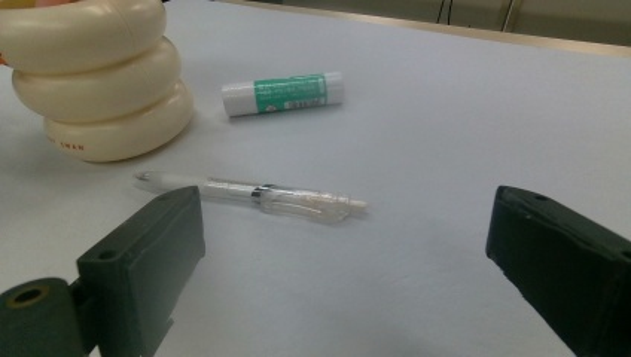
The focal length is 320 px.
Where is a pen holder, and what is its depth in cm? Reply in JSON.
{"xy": [95, 73], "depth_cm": 18.7}
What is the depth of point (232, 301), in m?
0.144
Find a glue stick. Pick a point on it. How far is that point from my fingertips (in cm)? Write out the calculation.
Where the fingertips would meet: at (340, 196), depth ≈ 11.2 cm
Glue stick: at (283, 94), depth ≈ 25.3 cm
Forward = object depth − fingertip depth = 25.3 − 11.2 = 14.1 cm
Right of the fingertips ≈ -3.3 cm
Down from the fingertips ≈ -7.2 cm
Total distance = √(forward² + right² + down²) = √(14.1² + (-3.3)² + (-7.2)²) = 16.2 cm
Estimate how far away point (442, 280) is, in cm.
14.6
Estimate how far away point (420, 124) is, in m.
0.240
